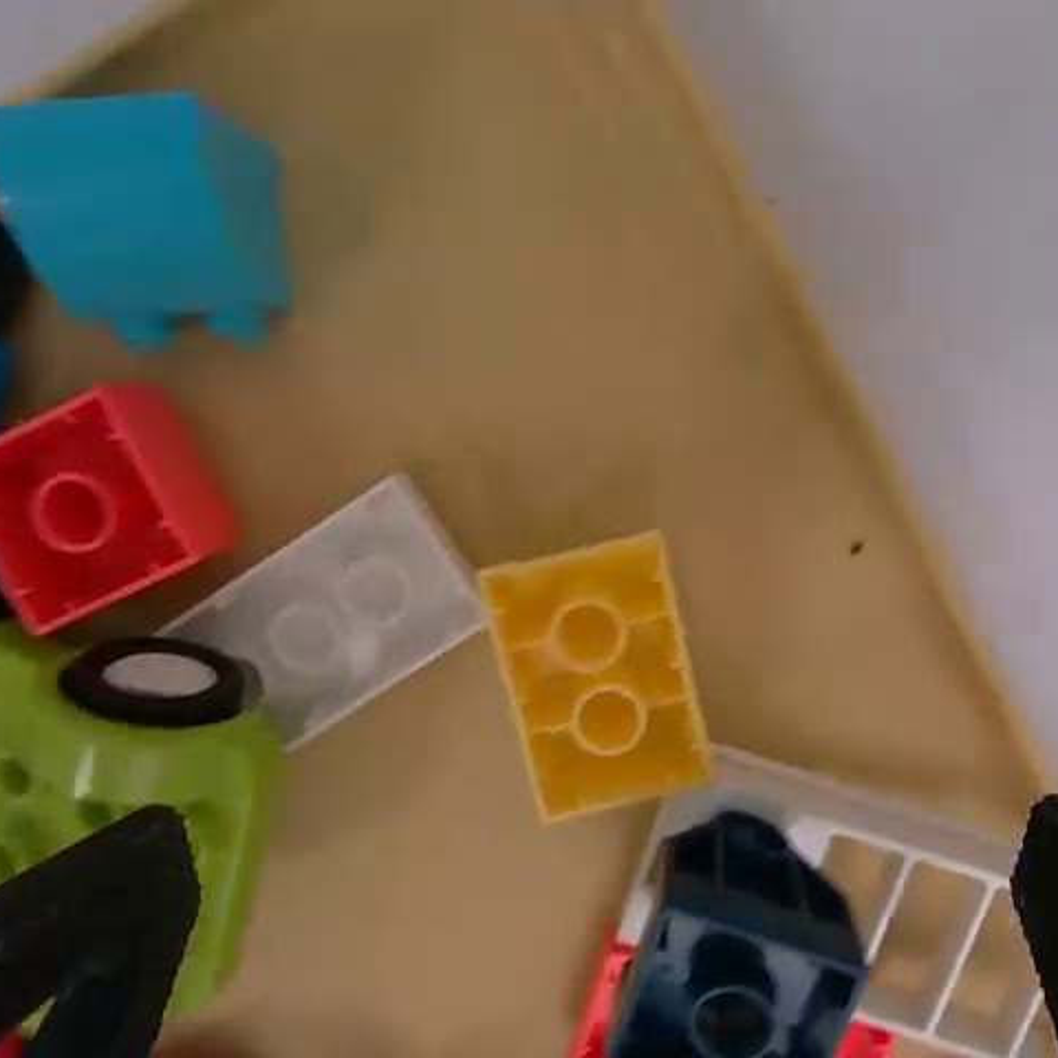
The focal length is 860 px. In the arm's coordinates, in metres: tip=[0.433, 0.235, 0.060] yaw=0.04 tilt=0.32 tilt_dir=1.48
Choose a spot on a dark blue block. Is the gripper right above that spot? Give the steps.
Dark blue block: pixel (737, 957)
Where the gripper would land: (595, 693)
Error right in the image ≈ 0.020 m
Error up in the image ≈ -0.034 m
Image right, in the arm's axes = (cos(yaw), sin(yaw)) = (cos(0.04), sin(0.04)) = (0.999, 0.040)
Image up, in the arm's axes = (-sin(yaw), cos(yaw)) = (-0.040, 0.999)
Move = error right × image right + error up × image up = 0.020 × (0.999, 0.040) + (-0.034) × (-0.040, 0.999) = (0.021, -0.033) m
Goal = tip + move = (0.433, 0.235) + (0.021, -0.033) = (0.454, 0.202) m
Distance to move = √(0.021² + (-0.033)²) = 0.039 m
Lined up (within 0.02 m)? 0.039 ≥ 0.02, so no
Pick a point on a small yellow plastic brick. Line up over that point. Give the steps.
Small yellow plastic brick: pixel (598, 675)
Where the gripper would land: (595, 693)
Error right in the image ≈ 0.000 m
Error up in the image ≈ 0.003 m
Image right, in the arm's axes = (cos(yaw), sin(yaw)) = (cos(0.04), sin(0.04)) = (0.999, 0.040)
Image up, in the arm's axes = (-sin(yaw), cos(yaw)) = (-0.040, 0.999)
Move = error right × image right + error up × image up = 0.000 × (0.999, 0.040) + 0.003 × (-0.040, 0.999) = (0.000, 0.003) m
Goal = tip + move = (0.433, 0.235) + (0.000, 0.003) = (0.433, 0.238) m
Distance to move = √(0.000² + 0.003²) = 0.003 m
Lined up before the move (within 0.02 m)? 0.003 < 0.02, so yes
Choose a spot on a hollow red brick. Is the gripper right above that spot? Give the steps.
Hollow red brick: pixel (91, 508)
Where the gripper would land: (595, 693)
Error right in the image ≈ -0.087 m
Error up in the image ≈ 0.032 m
Image right, in the arm's axes = (cos(yaw), sin(yaw)) = (cos(0.04), sin(0.04)) = (0.999, 0.040)
Image up, in the arm's axes = (-sin(yaw), cos(yaw)) = (-0.040, 0.999)
Move = error right × image right + error up × image up = -0.087 × (0.999, 0.040) + 0.032 × (-0.040, 0.999) = (-0.088, 0.028) m
Goal = tip + move = (0.433, 0.235) + (-0.088, 0.028) = (0.345, 0.263) m
Distance to move = √((-0.088)² + 0.028²) = 0.092 m
Lined up (within 0.02 m)? 0.092 ≥ 0.02, so no
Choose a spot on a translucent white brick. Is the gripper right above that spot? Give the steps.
Translucent white brick: pixel (338, 605)
Where the gripper would land: (595, 693)
Error right in the image ≈ -0.046 m
Error up in the image ≈ 0.014 m
Image right, in the arm's axes = (cos(yaw), sin(yaw)) = (cos(0.04), sin(0.04)) = (0.999, 0.040)
Image up, in the arm's axes = (-sin(yaw), cos(yaw)) = (-0.040, 0.999)
Move = error right × image right + error up × image up = -0.046 × (0.999, 0.040) + 0.014 × (-0.040, 0.999) = (-0.047, 0.012) m
Goal = tip + move = (0.433, 0.235) + (-0.047, 0.012) = (0.386, 0.247) m
Distance to move = √((-0.047)² + 0.012²) = 0.049 m
Lined up (within 0.02 m)? 0.049 ≥ 0.02, so no
